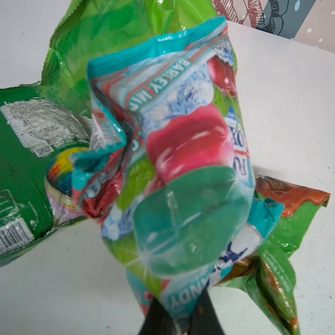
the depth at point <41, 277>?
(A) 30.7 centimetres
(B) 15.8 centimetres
(B) 15.8 centimetres
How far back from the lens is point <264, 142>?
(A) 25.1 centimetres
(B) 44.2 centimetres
(A) 25.1 centimetres
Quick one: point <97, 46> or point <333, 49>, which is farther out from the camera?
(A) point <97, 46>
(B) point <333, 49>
(B) point <333, 49>
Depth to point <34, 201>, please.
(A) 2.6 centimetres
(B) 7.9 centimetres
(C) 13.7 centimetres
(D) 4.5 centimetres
(C) 13.7 centimetres
